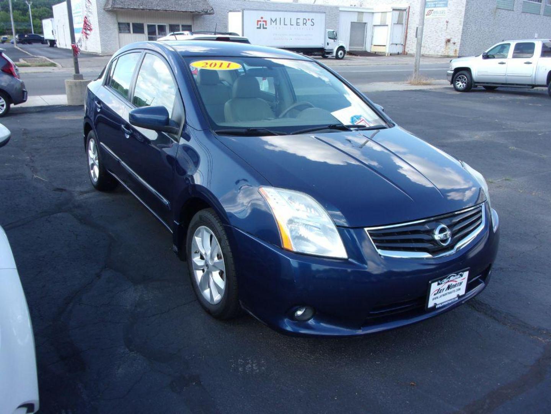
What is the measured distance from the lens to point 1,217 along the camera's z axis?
494 cm

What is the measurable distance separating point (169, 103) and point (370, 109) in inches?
69.0

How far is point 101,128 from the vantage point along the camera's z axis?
5.05 m

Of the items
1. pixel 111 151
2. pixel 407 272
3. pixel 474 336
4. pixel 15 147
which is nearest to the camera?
pixel 407 272

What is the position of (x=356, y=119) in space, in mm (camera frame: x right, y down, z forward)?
(666, -719, 4023)

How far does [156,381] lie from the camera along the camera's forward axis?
8.85 feet

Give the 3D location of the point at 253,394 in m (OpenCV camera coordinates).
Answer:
(-0.12, 1.00, 2.63)

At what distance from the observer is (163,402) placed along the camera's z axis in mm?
2553

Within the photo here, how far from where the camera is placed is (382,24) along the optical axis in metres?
45.6

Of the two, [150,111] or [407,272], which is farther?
[150,111]

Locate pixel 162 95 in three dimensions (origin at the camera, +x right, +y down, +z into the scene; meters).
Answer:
(-0.89, -0.88, 3.90)

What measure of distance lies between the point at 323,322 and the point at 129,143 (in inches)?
100.0

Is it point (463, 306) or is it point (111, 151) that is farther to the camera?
point (111, 151)

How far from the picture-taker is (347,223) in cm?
260

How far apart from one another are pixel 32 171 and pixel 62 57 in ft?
107

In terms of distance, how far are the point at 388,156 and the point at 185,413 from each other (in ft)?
6.66

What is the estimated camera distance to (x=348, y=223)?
2604mm

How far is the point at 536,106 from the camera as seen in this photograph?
14430 mm

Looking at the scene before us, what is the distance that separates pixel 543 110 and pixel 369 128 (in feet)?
38.8

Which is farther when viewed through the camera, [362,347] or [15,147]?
[15,147]

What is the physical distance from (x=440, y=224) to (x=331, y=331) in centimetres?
86

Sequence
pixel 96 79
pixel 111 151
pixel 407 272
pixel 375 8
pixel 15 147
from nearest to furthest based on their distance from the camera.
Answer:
1. pixel 407 272
2. pixel 111 151
3. pixel 96 79
4. pixel 15 147
5. pixel 375 8

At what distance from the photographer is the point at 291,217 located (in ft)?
8.68
